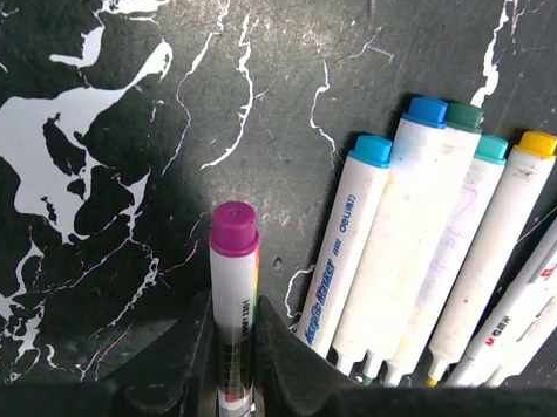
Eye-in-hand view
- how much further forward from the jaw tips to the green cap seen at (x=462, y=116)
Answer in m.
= 0.035
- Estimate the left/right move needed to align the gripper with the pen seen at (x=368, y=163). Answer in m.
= right by 0.038
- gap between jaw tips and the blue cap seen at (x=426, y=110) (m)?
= 0.081
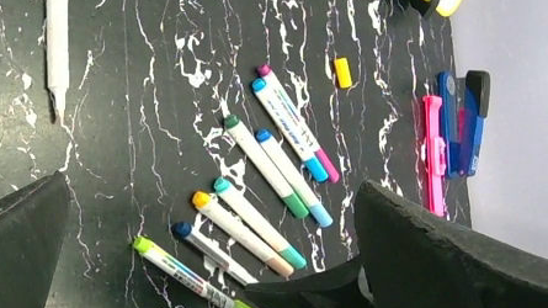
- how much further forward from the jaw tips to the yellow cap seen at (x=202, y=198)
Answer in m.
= 0.107
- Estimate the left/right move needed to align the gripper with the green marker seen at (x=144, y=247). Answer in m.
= left by 0.044
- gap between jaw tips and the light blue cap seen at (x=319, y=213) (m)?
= 0.323
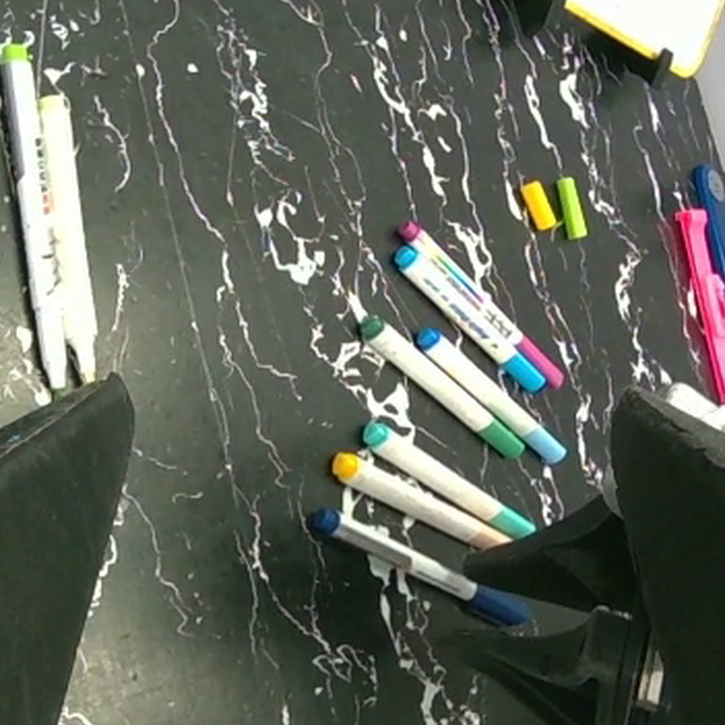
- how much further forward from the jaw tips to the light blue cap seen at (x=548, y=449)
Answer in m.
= 0.152
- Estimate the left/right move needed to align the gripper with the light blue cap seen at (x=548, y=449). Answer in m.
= right by 0.099
